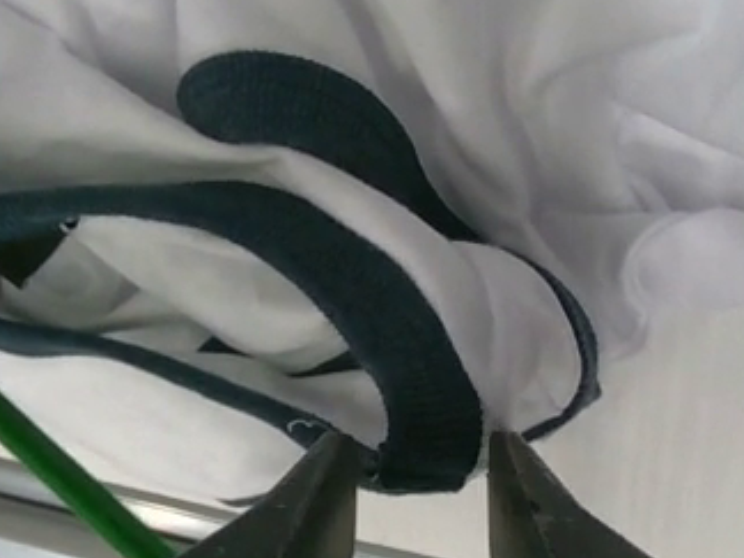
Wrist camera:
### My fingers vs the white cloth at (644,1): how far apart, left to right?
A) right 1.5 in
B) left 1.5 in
A

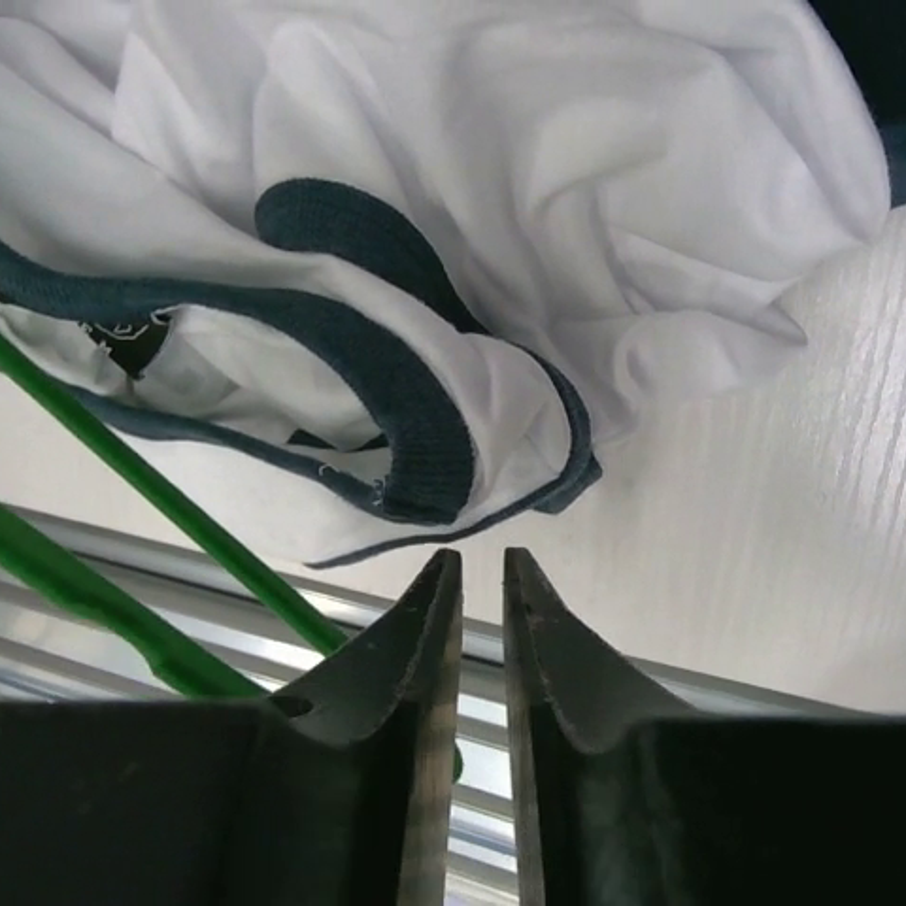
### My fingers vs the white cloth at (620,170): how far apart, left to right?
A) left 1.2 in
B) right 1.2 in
B

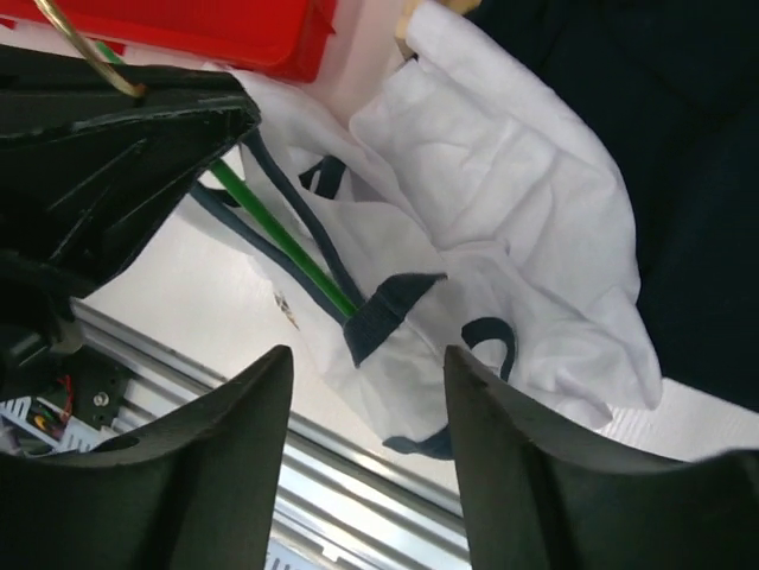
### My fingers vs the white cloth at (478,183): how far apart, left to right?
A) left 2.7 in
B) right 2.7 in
B

